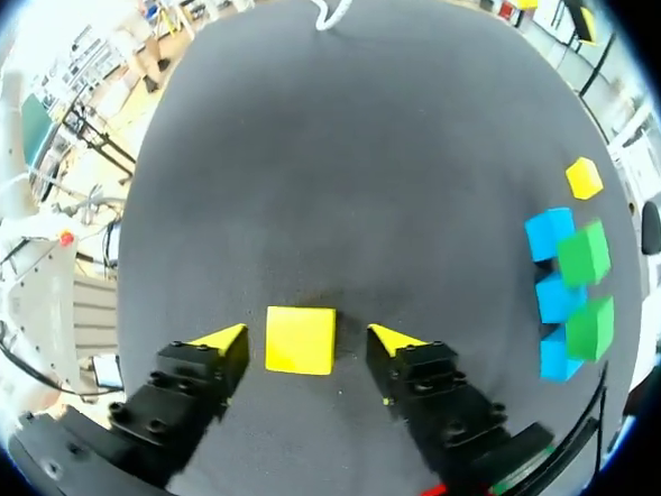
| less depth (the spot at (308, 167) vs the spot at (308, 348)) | spot at (308, 348) |
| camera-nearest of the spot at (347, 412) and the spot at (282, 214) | spot at (347, 412) |
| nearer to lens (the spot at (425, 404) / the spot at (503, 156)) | spot at (425, 404) |
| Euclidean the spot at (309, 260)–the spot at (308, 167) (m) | 0.062 |
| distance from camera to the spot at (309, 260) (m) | 0.136 |
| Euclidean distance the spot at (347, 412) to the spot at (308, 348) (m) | 0.058 |
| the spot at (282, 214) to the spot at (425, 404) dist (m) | 0.126 |
